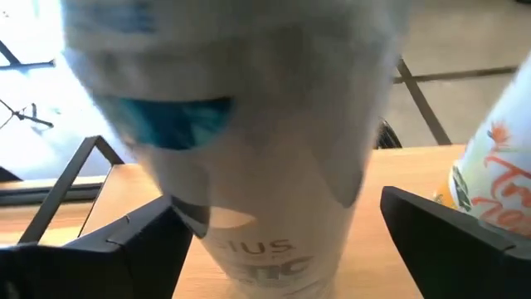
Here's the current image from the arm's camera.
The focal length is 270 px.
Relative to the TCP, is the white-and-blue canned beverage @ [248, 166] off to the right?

No.

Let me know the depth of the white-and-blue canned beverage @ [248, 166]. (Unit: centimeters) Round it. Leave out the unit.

5

